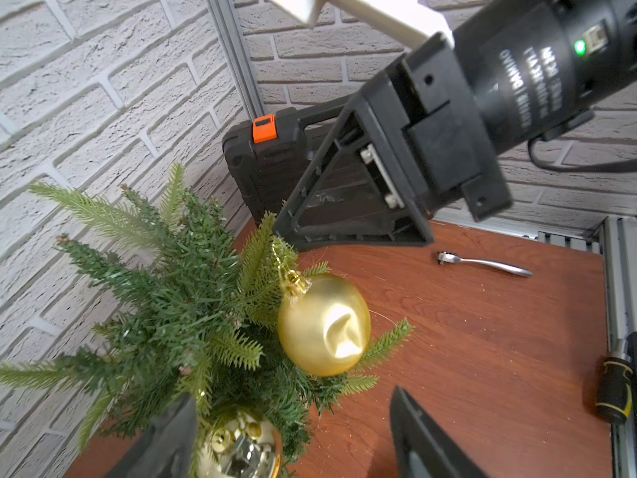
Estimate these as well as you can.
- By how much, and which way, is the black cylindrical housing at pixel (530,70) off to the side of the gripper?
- It comes to 9.0 cm right.
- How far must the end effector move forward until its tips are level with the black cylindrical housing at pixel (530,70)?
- I'd say 5.7 cm.
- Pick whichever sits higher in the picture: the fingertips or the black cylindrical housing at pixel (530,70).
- The black cylindrical housing at pixel (530,70) is higher in the picture.
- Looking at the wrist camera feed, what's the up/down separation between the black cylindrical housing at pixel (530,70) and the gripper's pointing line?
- The black cylindrical housing at pixel (530,70) is 9.8 cm up.
